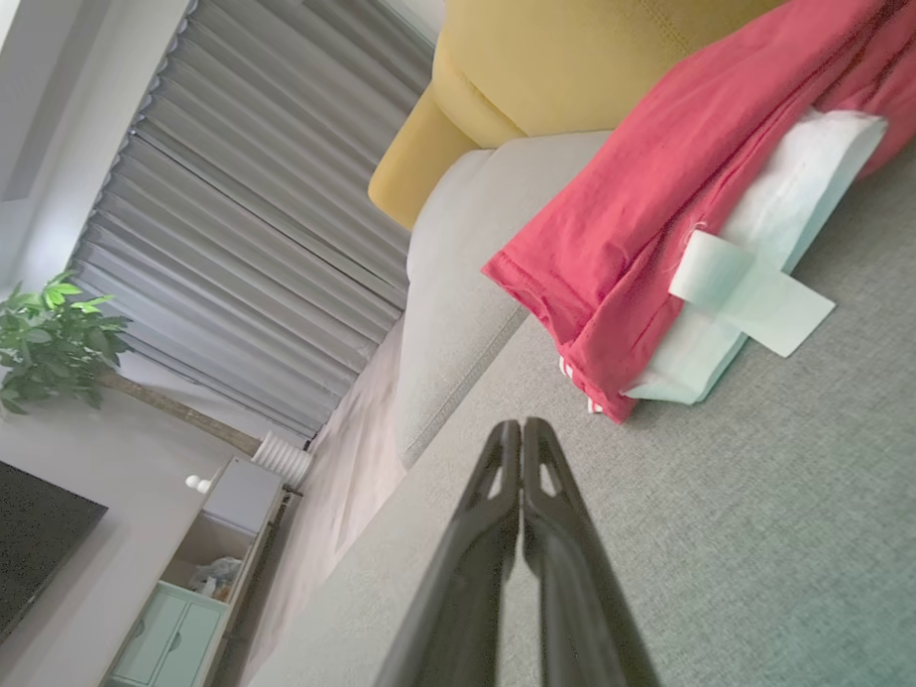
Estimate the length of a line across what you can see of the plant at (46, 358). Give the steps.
Actual size ≈ 78.3 cm
Edge pixels: (16, 413), (83, 292)
Apparent size = √((83 − 16)² + (413 − 292)²) = 138 px
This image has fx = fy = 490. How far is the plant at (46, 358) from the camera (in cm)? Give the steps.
Depth = focal length × actual size / apparent size = 490 × 78.3 / 138 = 278.0 cm
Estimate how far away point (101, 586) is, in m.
2.236
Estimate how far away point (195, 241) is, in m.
3.328
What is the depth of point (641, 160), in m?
0.227
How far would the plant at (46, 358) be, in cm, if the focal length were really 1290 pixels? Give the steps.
Depth = focal length × actual size / apparent size = 1290 × 78.3 / 138 = 731.9 cm
